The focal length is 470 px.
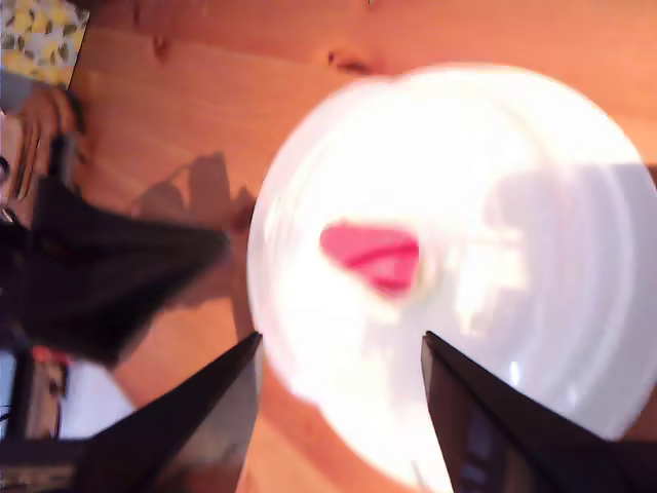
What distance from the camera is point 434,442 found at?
0.232 meters

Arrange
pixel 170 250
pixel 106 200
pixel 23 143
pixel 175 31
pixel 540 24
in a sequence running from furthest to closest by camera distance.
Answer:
pixel 23 143 → pixel 106 200 → pixel 175 31 → pixel 540 24 → pixel 170 250

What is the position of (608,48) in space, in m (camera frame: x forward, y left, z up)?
(0.213, -0.124, 0.090)

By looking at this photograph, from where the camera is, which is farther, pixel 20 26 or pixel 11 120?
pixel 11 120

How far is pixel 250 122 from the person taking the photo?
36.4cm

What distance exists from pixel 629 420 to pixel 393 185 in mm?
155

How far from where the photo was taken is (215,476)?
0.307 ft

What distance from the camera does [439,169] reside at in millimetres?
249

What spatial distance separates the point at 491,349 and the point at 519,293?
0.030 meters

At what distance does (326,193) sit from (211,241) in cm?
9.0

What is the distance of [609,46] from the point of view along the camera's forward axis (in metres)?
0.212

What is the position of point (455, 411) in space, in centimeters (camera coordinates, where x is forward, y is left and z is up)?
(10.4, -2.7, -3.7)

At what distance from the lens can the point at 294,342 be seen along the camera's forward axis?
0.285m

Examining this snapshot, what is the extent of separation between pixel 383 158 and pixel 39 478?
23.7 centimetres

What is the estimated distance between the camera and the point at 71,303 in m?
0.194

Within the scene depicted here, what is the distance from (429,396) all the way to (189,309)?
11.95 inches

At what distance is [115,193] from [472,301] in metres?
0.401

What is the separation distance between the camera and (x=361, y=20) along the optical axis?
30.5 centimetres

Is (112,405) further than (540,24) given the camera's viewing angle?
Yes

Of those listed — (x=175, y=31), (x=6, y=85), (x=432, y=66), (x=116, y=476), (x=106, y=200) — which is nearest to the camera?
(x=116, y=476)

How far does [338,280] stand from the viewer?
27.5 cm

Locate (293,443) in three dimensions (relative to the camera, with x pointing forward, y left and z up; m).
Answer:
(0.304, 0.027, -0.128)

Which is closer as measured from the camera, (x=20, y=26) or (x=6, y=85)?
(x=20, y=26)
